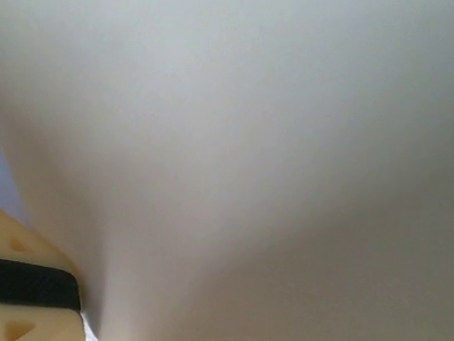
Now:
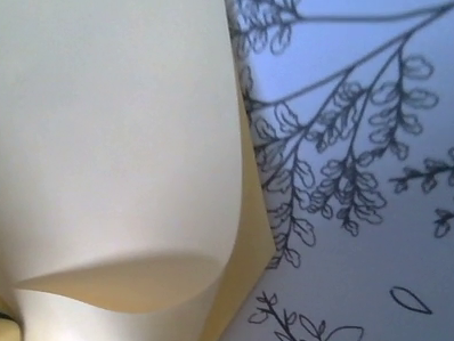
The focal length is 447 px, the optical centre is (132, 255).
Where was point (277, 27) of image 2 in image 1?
out of view
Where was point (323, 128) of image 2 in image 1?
out of view
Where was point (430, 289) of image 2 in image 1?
out of view
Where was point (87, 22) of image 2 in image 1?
out of view
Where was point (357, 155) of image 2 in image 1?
out of view
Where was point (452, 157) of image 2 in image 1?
out of view
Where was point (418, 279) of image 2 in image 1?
out of view
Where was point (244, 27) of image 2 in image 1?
out of view
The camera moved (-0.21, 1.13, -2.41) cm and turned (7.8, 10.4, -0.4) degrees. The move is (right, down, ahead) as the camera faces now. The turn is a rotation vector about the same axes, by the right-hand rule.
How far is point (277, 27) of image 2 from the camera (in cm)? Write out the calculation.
In image 1: out of view, so can't triangulate
Depth by eye ~ 6.5 cm
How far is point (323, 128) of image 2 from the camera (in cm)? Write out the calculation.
In image 1: out of view, so can't triangulate
Depth by eye ~ 6.5 cm
